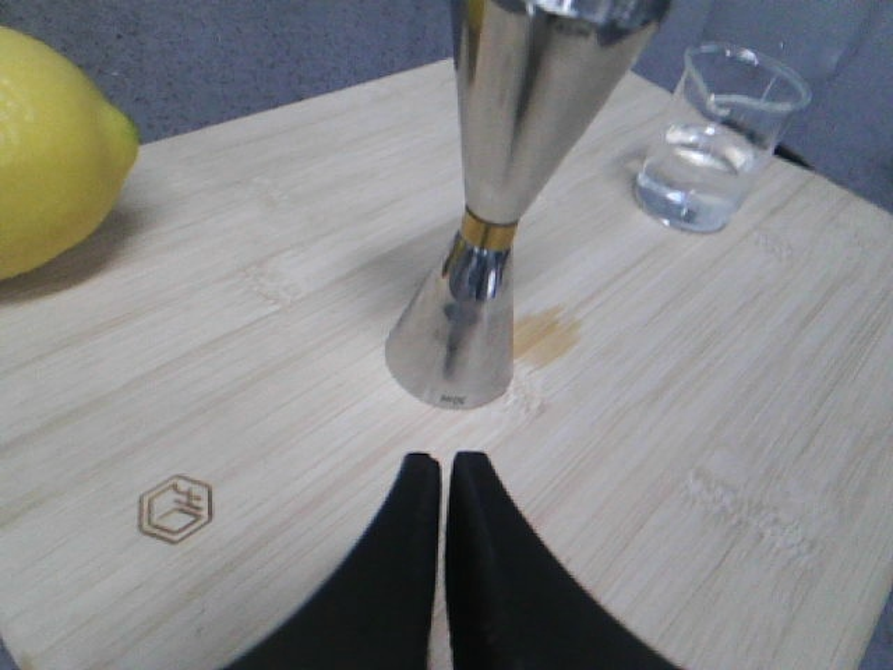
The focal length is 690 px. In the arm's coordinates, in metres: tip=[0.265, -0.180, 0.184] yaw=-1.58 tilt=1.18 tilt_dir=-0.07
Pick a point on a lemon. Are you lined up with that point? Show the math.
Lemon: at (70, 147)
Where the gripper would land if lowered straight down: (395, 634)
Gap right in the image ≈ -0.097 m
Gap up in the image ≈ 0.095 m
Image right, in the arm's axes = (cos(yaw), sin(yaw)) = (cos(-1.58), sin(-1.58)) = (-0.009, -1.000)
Image up, in the arm's axes = (-sin(yaw), cos(yaw)) = (1.000, -0.009)
Move = gap right × image right + gap up × image up = -0.097 × (-0.009, -1.000) + 0.095 × (1.000, -0.009) = (0.096, 0.096) m
Goal = tip + move = (0.265, -0.180) + (0.096, 0.096) = (0.361, -0.084) m
Distance to move = √(0.096² + 0.096²) = 0.136 m
Lined up (within 0.02 m)? 0.136 ≥ 0.02, so no
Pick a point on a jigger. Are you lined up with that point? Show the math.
Jigger: at (540, 63)
Where the gripper would land if lowered straight down: (395, 634)
Gap right in the image ≈ 0.008 m
Gap up in the image ≈ 0.066 m
Image right, in the arm's axes = (cos(yaw), sin(yaw)) = (cos(-1.58), sin(-1.58)) = (-0.009, -1.000)
Image up, in the arm's axes = (-sin(yaw), cos(yaw)) = (1.000, -0.009)
Move = gap right × image right + gap up × image up = 0.008 × (-0.009, -1.000) + 0.066 × (1.000, -0.009) = (0.066, -0.009) m
Goal = tip + move = (0.265, -0.180) + (0.066, -0.009) = (0.331, -0.189) m
Distance to move = √(0.066² + (-0.009)²) = 0.067 m
Lined up (within 0.02 m)? 0.067 ≥ 0.02, so no
